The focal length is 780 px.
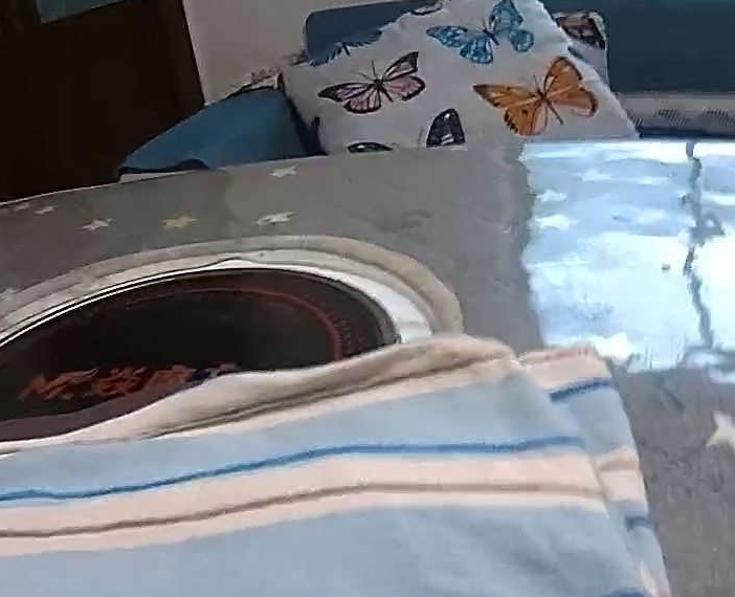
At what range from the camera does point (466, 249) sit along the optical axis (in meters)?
0.396

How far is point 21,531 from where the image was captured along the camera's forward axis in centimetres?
22.3

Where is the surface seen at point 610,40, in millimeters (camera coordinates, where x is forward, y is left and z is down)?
(1659, -554, -602)

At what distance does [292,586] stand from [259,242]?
0.290 meters

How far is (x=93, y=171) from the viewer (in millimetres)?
2442

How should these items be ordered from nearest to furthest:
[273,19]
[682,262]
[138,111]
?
1. [682,262]
2. [273,19]
3. [138,111]

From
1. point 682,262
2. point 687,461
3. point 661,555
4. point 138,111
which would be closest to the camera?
point 661,555

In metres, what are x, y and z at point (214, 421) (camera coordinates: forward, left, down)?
(0.265, 0.053, 0.042)

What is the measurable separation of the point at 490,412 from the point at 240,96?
1541 millimetres

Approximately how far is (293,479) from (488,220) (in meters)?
0.244

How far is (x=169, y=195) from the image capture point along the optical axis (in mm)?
586

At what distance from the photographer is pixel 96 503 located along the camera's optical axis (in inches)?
9.08

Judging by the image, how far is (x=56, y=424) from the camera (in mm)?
293

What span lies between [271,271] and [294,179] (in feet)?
0.559

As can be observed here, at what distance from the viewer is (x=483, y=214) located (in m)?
0.437

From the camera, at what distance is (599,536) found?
0.173 m

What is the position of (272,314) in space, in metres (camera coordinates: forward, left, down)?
(0.363, 0.044, 0.007)

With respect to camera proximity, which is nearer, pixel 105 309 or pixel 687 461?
pixel 687 461

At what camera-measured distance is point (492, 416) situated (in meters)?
0.227

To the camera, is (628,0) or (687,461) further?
(628,0)

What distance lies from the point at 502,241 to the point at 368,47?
1.317 metres

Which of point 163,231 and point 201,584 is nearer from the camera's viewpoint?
point 201,584

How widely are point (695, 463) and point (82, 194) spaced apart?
57.4 centimetres
